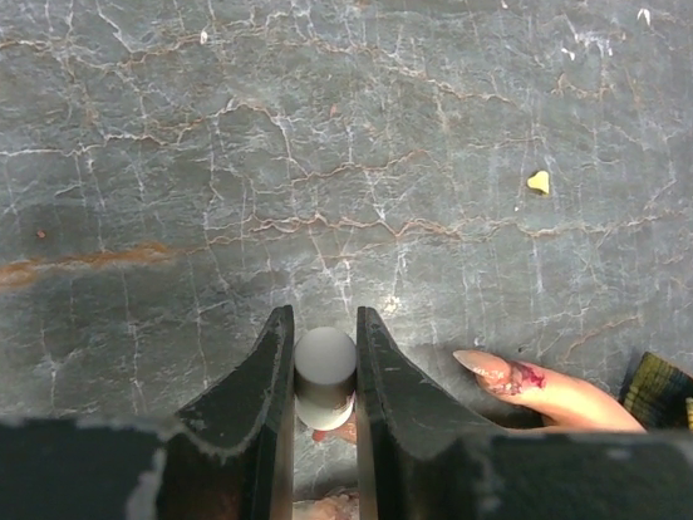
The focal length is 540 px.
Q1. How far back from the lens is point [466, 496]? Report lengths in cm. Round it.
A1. 4

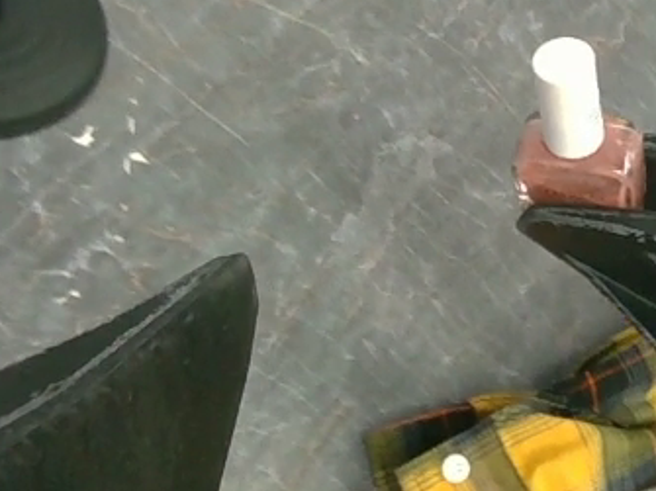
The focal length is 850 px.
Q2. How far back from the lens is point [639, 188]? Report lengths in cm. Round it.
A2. 23

